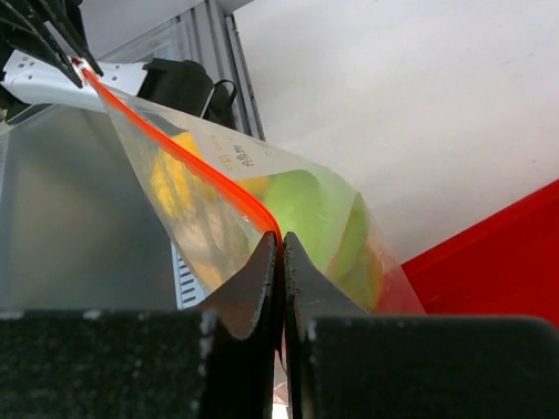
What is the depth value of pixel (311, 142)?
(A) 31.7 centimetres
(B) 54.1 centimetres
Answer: B
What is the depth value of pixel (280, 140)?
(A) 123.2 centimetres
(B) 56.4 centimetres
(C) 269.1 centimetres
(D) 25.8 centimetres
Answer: B
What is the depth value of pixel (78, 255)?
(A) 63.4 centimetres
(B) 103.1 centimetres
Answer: A
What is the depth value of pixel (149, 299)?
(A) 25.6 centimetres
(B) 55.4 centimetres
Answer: B
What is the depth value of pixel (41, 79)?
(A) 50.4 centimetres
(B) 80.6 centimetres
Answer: A
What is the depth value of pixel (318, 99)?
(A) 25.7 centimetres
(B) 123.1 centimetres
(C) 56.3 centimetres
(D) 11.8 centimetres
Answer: C
